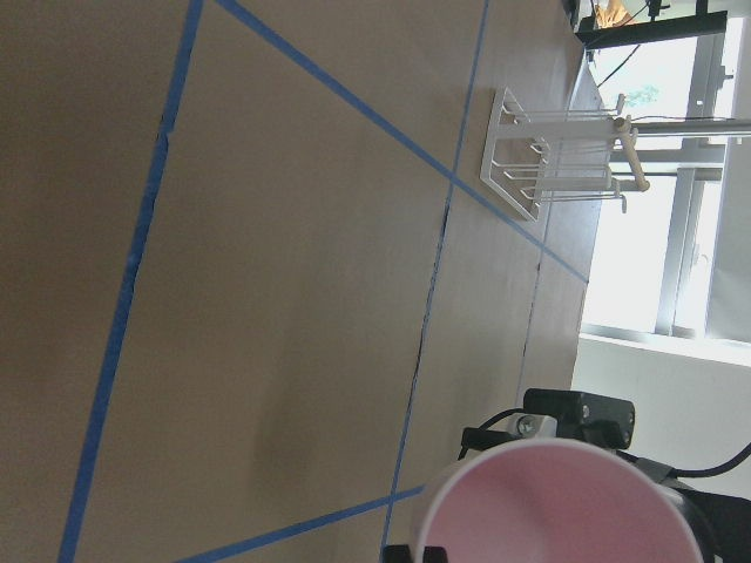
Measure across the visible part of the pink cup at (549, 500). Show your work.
Actual size: about 10.3 cm
Edge pixels: (417, 500), (667, 500)
Apparent size = 667 - 417 = 250 px
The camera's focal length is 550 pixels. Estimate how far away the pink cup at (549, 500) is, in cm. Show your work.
Depth = focal length * actual size / apparent size = 550 * 10.3 / 250 = 22.7 cm
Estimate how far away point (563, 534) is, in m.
0.25
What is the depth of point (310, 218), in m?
0.47
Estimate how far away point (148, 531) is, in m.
0.37
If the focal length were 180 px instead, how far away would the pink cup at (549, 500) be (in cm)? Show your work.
Depth = focal length * actual size / apparent size = 180 * 10.3 / 250 = 7.4 cm
